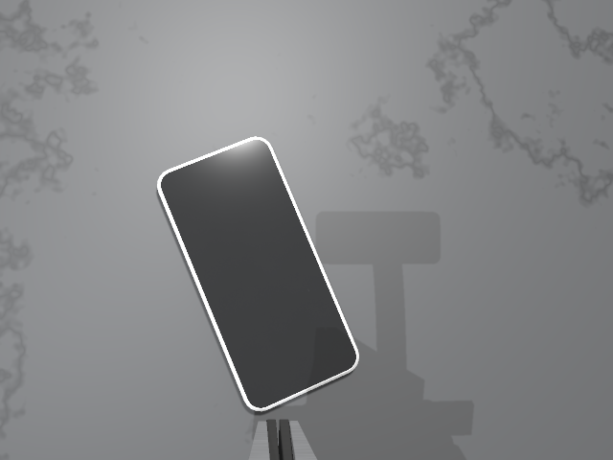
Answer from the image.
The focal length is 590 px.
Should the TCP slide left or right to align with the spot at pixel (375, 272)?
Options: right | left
right
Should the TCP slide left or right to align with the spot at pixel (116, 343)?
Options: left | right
left
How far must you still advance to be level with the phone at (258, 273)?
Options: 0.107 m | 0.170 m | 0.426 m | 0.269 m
0.170 m
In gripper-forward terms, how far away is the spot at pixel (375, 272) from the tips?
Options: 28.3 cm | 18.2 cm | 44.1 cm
18.2 cm
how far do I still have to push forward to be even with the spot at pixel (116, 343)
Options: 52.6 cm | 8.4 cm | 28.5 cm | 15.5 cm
15.5 cm
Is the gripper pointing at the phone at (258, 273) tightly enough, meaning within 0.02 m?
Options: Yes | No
No
